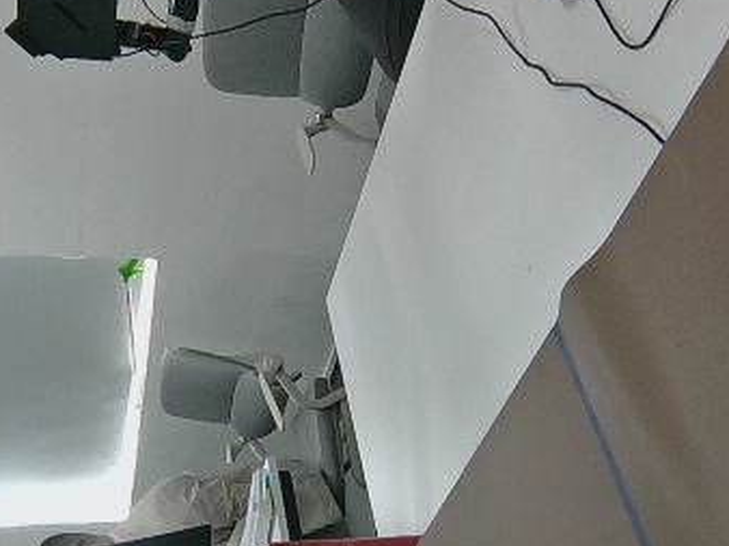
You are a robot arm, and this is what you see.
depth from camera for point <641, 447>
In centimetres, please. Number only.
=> 71.7
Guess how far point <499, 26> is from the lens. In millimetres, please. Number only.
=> 1188
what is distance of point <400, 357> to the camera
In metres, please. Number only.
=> 1.476
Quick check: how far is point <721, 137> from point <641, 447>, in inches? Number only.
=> 8.7
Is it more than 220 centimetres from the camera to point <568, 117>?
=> no
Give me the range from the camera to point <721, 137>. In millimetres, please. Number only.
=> 645
